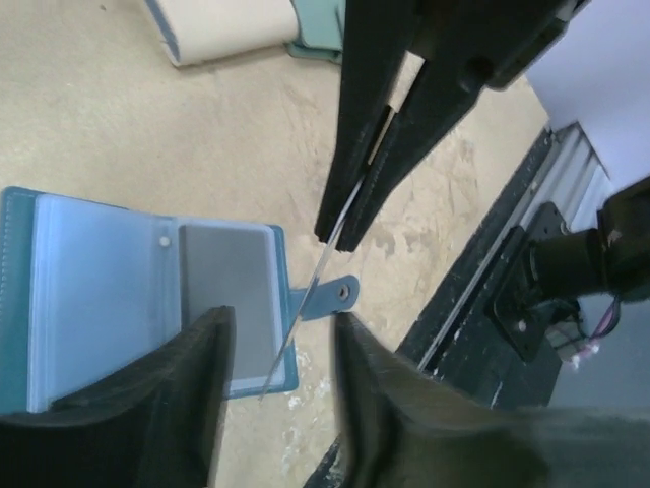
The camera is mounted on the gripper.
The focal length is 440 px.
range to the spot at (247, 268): 258mm
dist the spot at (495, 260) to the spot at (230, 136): 286mm
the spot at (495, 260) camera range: 436mm
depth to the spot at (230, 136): 289mm
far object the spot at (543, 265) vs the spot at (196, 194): the spot at (543, 265)
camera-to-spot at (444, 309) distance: 376mm
